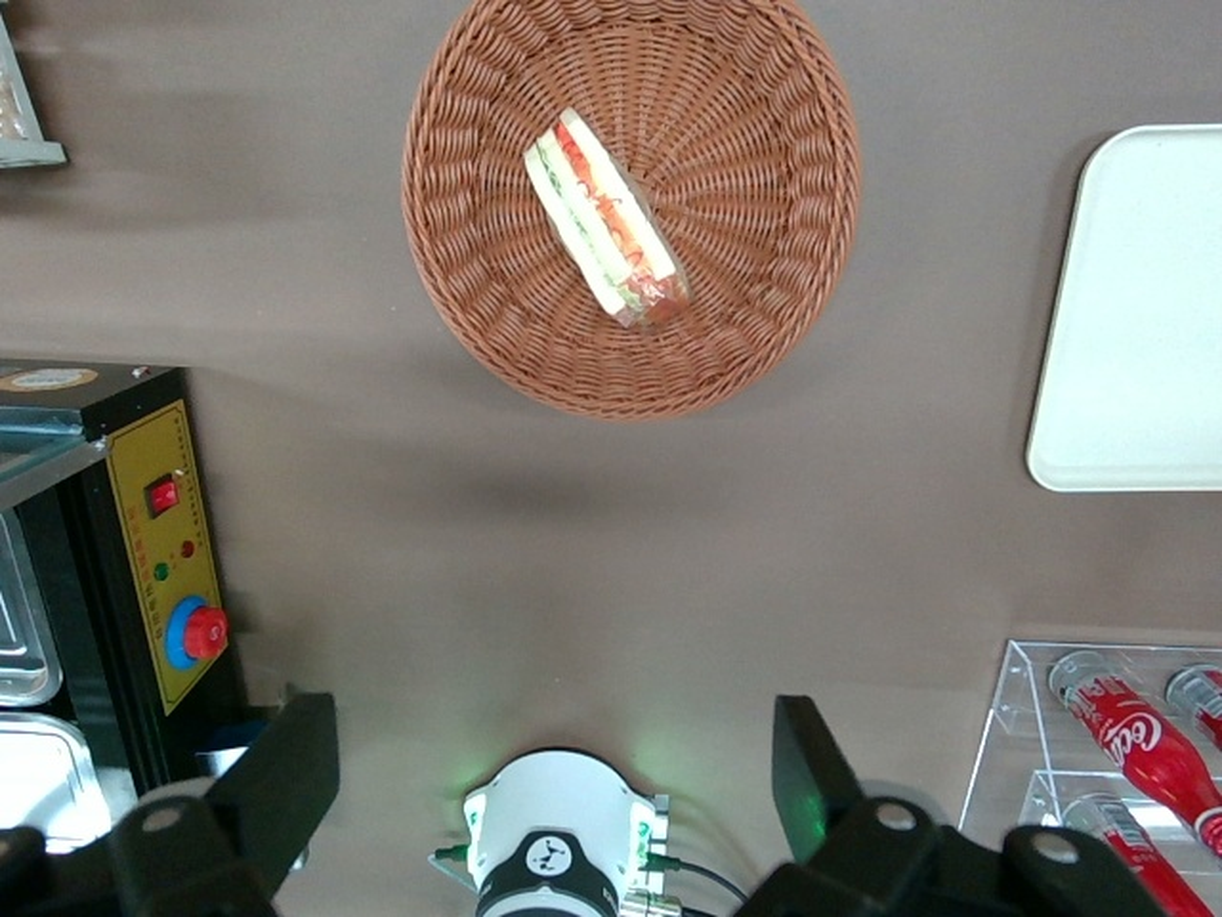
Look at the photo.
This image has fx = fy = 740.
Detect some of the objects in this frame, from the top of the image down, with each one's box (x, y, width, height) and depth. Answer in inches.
1. round wicker basket: [403, 0, 456, 420]; 19.3 in
2. wrapped sandwich: [525, 109, 164, 218]; 16.7 in
3. white rectangular tray: [1027, 124, 195, 367]; 22.3 in
4. clear plastic bin: [959, 642, 263, 271]; 27.4 in
5. red soda bottle: [1048, 651, 174, 205]; 21.1 in

